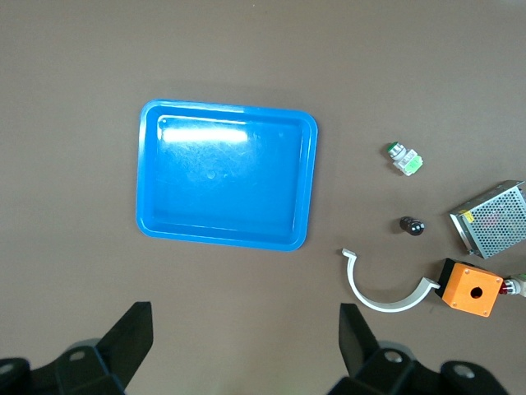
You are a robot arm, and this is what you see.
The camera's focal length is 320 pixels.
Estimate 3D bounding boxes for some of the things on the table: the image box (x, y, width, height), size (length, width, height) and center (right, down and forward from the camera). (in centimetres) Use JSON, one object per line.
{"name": "black cylindrical knob", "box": [399, 216, 26, 20], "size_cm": [3.0, 2.6, 5.9], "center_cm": [27.5, 5.1, 59.1]}
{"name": "orange and black box", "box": [435, 258, 68, 59], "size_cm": [9.1, 8.4, 5.9], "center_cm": [38.4, 16.5, 59.8]}
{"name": "blue plastic tray", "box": [136, 100, 181, 151], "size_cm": [33.1, 26.2, 2.8], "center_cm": [-7.4, -4.1, 61.7]}

